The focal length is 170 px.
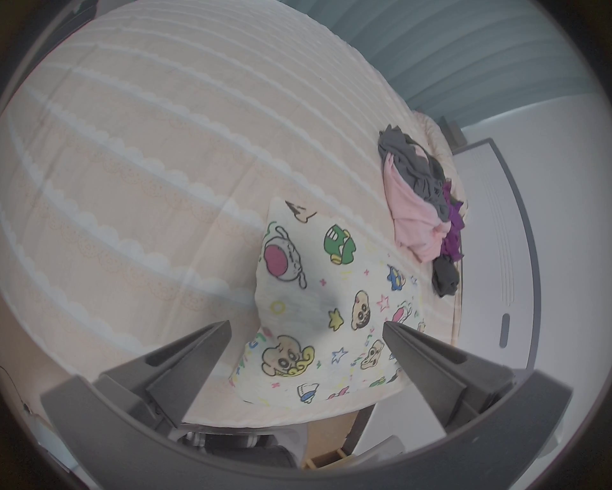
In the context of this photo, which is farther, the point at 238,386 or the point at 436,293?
the point at 436,293

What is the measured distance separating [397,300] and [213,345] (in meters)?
0.24

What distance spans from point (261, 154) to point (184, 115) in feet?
0.35

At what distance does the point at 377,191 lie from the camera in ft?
0.99

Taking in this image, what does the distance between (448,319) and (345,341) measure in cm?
72.5

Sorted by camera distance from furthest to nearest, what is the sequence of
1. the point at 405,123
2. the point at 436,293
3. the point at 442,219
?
the point at 405,123 → the point at 436,293 → the point at 442,219

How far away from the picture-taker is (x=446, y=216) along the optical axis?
0.35 metres

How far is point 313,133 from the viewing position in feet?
0.76

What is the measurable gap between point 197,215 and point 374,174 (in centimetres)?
31.9

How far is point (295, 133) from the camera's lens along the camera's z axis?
0.692 ft

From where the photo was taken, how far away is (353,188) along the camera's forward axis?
0.858 feet

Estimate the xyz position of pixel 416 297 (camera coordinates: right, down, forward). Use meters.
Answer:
(0.200, 0.095, 0.260)

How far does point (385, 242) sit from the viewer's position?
29.5cm

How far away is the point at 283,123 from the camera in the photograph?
0.665ft

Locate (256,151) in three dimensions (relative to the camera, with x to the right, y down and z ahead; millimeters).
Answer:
(-58, -111, 176)

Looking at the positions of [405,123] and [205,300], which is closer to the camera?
[205,300]

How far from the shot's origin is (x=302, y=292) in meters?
0.15

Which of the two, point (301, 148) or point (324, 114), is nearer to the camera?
point (301, 148)

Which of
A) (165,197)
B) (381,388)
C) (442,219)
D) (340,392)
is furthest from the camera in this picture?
(442,219)

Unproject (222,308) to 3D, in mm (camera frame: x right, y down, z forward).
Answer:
(-77, 59, 138)

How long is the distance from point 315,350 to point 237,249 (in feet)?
0.41

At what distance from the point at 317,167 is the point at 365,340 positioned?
0.24 meters

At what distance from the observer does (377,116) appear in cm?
39.8
